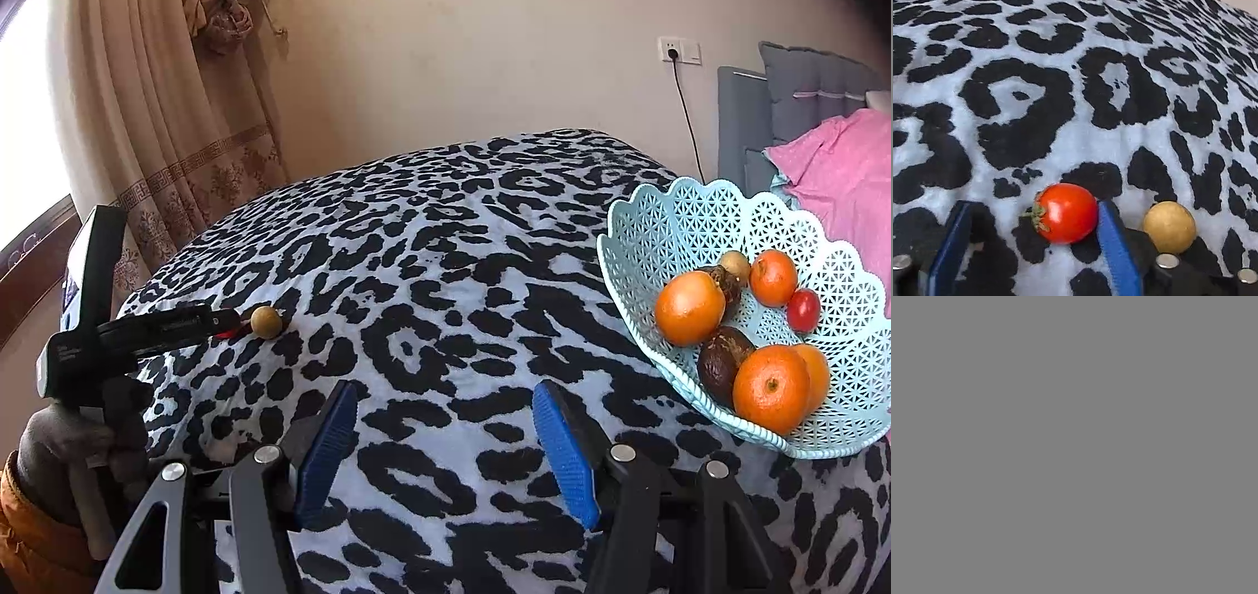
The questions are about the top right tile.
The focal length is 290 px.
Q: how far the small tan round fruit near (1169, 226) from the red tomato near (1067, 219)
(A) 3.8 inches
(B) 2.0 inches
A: B
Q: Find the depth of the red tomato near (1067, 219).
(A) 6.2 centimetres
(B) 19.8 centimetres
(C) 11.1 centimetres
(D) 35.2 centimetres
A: C
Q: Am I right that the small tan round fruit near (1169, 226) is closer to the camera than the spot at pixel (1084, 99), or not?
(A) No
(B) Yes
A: B
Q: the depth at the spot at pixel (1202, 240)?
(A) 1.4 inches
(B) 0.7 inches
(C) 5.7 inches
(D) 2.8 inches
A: C
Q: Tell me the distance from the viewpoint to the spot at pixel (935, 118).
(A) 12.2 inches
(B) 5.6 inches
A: B
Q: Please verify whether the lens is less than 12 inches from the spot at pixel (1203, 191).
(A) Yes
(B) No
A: A
